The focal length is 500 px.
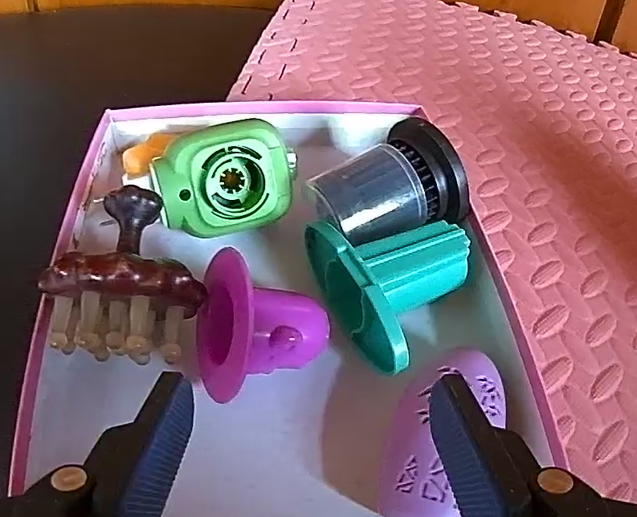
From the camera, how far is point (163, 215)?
0.695 ft

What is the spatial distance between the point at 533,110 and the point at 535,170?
0.266 feet

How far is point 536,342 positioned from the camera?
0.724ft

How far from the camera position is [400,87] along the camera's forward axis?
0.354 m

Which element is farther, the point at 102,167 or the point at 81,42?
the point at 81,42

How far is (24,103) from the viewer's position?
0.384 m

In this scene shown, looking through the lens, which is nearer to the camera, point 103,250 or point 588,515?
point 588,515

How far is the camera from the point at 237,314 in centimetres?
16.6

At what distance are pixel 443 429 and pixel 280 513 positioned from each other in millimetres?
87

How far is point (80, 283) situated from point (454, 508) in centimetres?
14.3

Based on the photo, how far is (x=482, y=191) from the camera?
0.941ft

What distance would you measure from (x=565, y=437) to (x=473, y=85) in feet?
0.930

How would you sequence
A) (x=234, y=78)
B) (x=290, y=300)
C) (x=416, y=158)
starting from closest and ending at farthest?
(x=290, y=300) → (x=416, y=158) → (x=234, y=78)

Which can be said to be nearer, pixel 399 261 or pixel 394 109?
pixel 399 261

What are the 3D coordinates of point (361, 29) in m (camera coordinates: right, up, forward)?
(0.039, 0.208, 0.414)

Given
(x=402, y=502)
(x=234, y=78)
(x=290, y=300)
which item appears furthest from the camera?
(x=234, y=78)

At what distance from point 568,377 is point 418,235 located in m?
0.101

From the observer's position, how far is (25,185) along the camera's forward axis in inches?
12.20

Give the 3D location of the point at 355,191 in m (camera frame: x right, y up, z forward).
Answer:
(0.016, 0.029, 0.210)

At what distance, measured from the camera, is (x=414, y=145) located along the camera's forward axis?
0.221 metres

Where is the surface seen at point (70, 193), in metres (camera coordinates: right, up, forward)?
(-0.168, 0.044, 0.305)

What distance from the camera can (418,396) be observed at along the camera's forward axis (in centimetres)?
17.2

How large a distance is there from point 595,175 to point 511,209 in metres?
0.095
